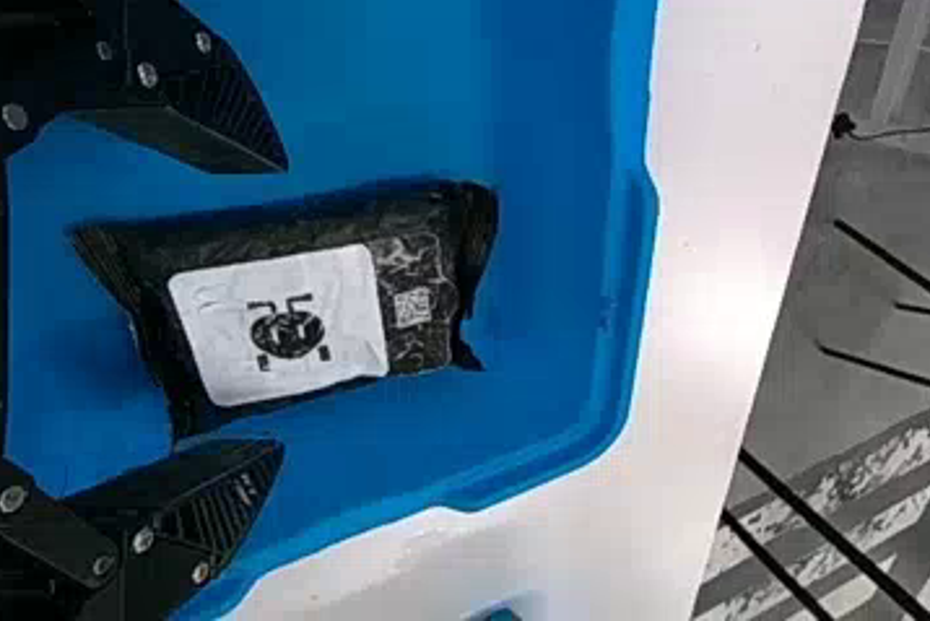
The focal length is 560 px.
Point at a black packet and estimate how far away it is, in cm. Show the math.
Pixel: (292, 302)
Edge pixels: (132, 330), (475, 288)
Size in the image = sqrt((475 - 132)^2 + (330 - 288)^2) = 346 px
Actual size: about 12.3 cm
Distance = focal length * actual size / size in the image = 560 * 12.3 / 346 = 19.9 cm
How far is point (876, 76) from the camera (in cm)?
141.3
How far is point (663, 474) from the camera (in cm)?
42.7
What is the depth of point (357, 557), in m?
0.329
